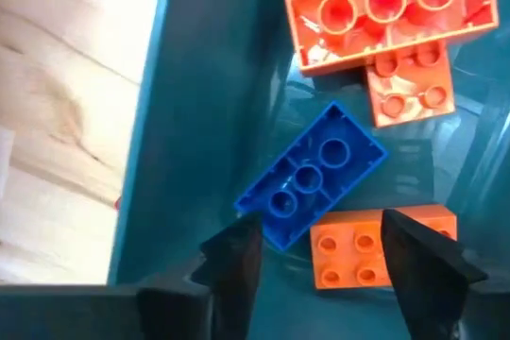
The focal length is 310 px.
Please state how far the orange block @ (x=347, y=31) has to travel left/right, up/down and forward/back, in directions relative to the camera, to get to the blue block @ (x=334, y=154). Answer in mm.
left: 0, then down: 39, then forward: 28

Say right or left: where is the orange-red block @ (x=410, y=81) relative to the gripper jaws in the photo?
right

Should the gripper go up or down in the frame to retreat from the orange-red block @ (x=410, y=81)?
down

